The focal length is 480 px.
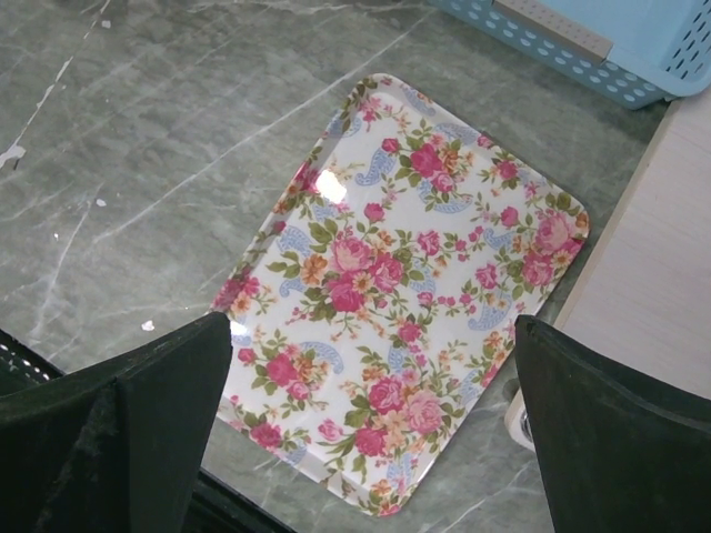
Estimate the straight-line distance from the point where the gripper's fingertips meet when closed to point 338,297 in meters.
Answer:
0.239

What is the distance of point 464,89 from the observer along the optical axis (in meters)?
0.376

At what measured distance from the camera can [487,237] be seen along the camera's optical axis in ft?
1.234

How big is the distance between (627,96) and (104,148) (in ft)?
1.339

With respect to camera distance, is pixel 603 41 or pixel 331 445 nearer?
pixel 603 41

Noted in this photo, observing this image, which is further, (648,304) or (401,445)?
(401,445)

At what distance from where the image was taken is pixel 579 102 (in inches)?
14.55

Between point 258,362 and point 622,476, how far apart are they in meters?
0.343

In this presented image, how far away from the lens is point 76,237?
1.329 ft

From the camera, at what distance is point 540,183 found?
0.363m

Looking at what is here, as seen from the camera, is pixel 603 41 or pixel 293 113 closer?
pixel 603 41

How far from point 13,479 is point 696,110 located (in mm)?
382

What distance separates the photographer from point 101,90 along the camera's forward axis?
1.307ft

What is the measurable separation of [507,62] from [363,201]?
0.158 m

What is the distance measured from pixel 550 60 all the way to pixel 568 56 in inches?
0.94

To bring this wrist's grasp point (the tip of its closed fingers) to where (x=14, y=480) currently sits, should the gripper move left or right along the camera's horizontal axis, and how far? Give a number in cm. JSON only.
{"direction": "left", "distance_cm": 5.0}

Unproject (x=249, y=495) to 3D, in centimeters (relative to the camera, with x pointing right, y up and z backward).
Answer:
(-8.7, -18.9, -40.4)

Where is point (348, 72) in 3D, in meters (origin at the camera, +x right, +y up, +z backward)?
(-0.005, 0.154, -0.383)

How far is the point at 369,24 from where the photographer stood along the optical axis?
1.246ft

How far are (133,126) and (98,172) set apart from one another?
0.048 metres

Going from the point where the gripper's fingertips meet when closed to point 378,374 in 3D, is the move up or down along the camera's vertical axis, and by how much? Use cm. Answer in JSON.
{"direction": "down", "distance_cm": 6.9}

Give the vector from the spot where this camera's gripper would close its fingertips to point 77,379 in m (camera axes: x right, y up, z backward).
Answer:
(-0.058, -0.004, 0.054)

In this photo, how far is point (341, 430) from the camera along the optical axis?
15.45 inches

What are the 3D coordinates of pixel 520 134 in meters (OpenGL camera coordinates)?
(0.132, 0.105, -0.374)

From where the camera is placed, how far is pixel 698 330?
0.306 m
